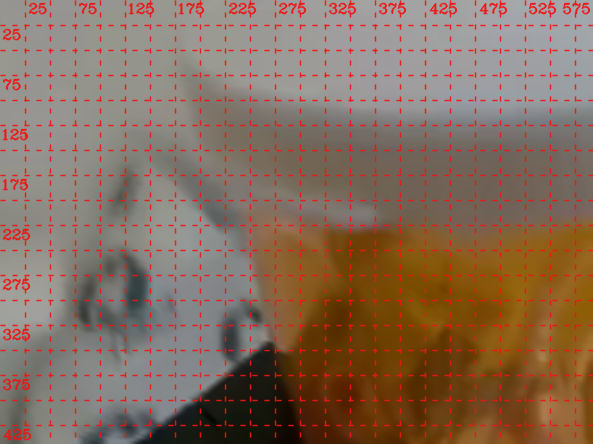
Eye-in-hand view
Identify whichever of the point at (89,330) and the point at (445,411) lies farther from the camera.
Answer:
The point at (89,330)
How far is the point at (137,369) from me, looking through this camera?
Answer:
23.2cm
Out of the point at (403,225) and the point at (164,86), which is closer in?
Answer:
The point at (403,225)
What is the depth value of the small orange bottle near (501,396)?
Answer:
6.0cm
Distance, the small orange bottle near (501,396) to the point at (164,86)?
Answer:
20.4cm
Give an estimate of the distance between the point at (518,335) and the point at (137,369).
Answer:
18.6cm
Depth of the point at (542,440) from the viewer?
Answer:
6.1cm
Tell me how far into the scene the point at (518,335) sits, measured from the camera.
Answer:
5.8cm
